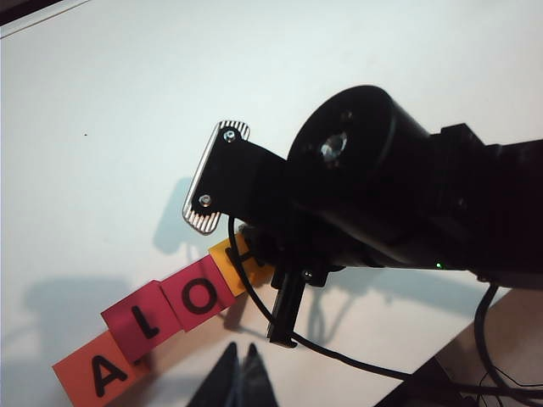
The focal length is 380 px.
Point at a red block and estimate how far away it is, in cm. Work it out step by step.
Pixel: (197, 292)
Edges: (172, 307), (223, 278)
Span in the image = √((223 − 172)² + (307 − 278)²) = 59 px
Actual span ≈ 5.1 cm
Distance = focal length × actual span ÷ span in the image = 380 × 5.1 ÷ 59 = 32.8 cm
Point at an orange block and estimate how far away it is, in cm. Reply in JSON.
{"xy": [257, 273], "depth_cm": 35.6}
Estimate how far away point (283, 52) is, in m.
0.473
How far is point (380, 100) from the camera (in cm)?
15.9
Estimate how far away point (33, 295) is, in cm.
37.6
